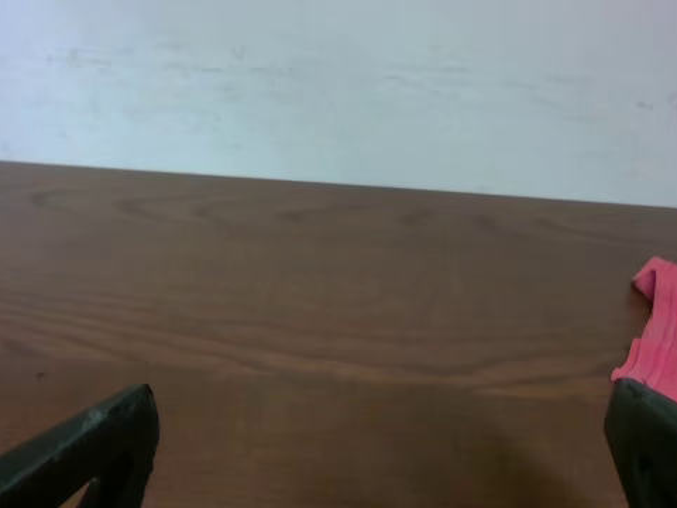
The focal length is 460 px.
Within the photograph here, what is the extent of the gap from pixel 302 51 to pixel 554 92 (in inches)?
11.93

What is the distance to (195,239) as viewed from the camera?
48.6 cm

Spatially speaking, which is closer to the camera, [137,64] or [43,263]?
[43,263]

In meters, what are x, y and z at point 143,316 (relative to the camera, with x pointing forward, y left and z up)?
(0.380, 0.155, -0.050)

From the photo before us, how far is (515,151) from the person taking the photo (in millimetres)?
564

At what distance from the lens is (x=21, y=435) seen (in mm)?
286

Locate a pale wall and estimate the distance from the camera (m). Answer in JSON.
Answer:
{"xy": [382, 85], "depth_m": 0.545}

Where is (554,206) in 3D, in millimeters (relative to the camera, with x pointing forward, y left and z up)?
(567, -280, 61)

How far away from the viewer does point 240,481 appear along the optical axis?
0.847 feet

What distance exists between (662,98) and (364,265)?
0.414 metres

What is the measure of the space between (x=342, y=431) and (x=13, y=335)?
0.856ft

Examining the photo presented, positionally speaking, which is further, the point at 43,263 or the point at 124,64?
the point at 124,64

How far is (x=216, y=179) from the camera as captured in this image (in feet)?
2.050

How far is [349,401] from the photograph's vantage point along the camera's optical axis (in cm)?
30.5

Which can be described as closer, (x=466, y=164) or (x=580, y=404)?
(x=580, y=404)

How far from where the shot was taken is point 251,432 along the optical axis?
286 millimetres

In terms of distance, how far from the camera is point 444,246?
478 millimetres

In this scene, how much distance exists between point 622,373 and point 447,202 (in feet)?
1.003
